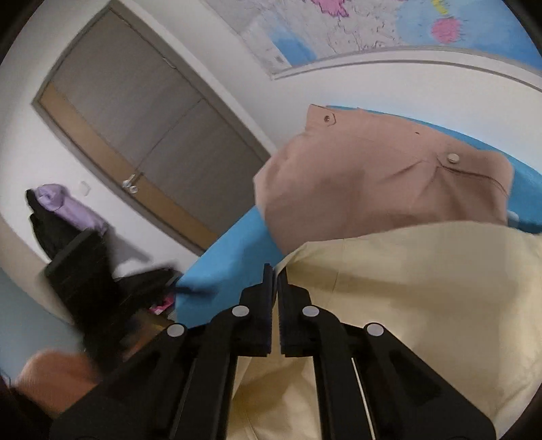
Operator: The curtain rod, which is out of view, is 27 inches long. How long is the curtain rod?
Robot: 27 inches
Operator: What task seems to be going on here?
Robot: Someone seems to be using the gripper to handle or fold fabric items such as clothes.
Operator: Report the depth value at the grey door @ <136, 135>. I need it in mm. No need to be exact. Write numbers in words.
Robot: Nine hundred ninety-nine millimetres
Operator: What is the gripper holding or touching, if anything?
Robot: The gripper's tips are at a cream-coloured cloth and seem to be pinching its edge.
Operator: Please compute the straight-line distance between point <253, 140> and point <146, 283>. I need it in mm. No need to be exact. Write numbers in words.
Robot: One thousand two hundred fifty-six millimetres
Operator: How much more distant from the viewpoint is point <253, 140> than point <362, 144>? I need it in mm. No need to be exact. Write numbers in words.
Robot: One thousand twenty-one millimetres
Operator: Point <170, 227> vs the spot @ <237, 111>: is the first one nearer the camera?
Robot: No
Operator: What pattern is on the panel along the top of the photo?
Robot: It has a mottled, multicoloured pattern with patches of blue, pink and white.
